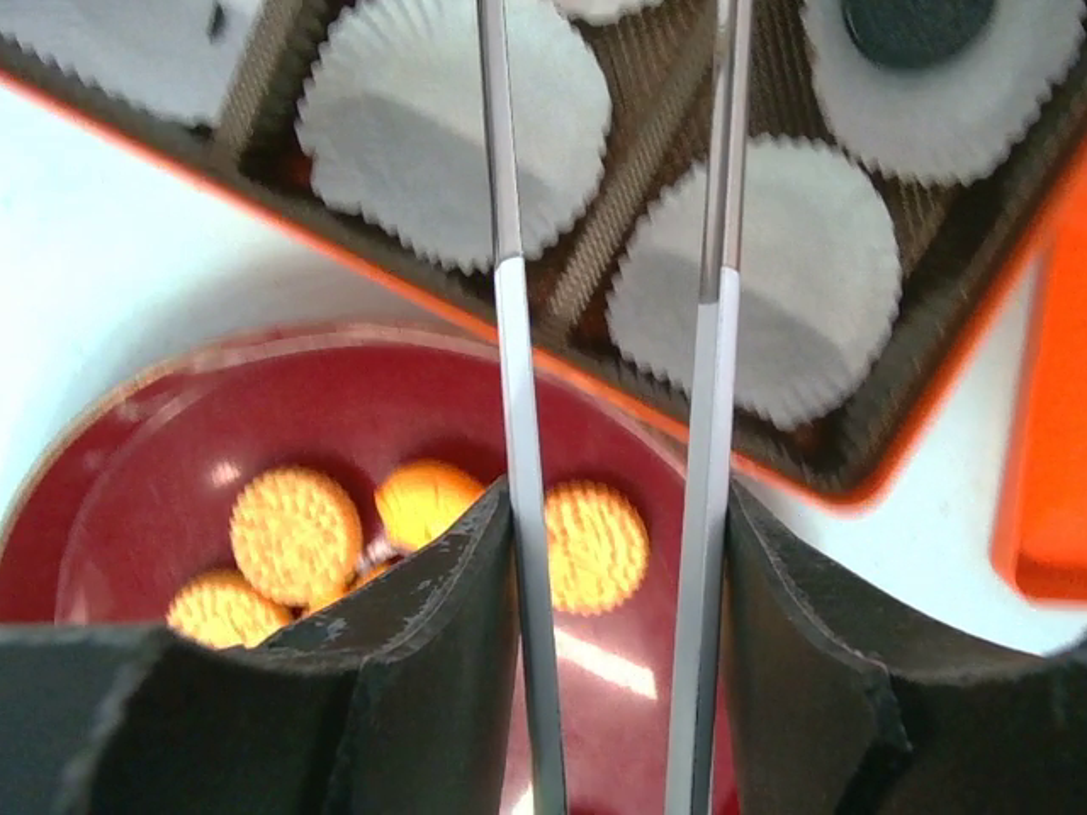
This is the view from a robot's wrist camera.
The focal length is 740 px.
Input: Is the swirl cookie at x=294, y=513 too wide for a 10 centimetres grip? Return a boolean.
Output: False
Input: In which direction, left or right, would the swirl cookie need to slide to be horizontally centred in this wrist-camera image?
Output: right
